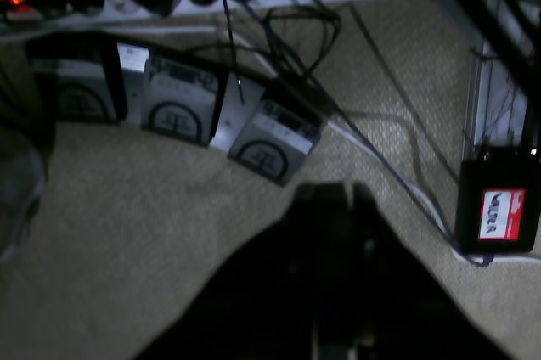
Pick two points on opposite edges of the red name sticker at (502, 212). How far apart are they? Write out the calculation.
Physical size ≈ 6.7 cm
Opposite edges: (499, 239), (505, 189)
Size in the image = √((505 - 499)² + (239 - 189)²) = 50 px
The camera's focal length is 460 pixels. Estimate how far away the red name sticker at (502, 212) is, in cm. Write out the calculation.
Distance = focal length × physical size / size in the image = 460 × 6.7 / 50 = 61.6 cm
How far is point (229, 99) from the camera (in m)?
0.584
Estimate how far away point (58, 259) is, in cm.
73.9
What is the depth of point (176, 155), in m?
0.641
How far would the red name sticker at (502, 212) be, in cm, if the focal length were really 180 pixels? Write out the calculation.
Distance = focal length × physical size / size in the image = 180 × 6.7 / 50 = 24.1 cm
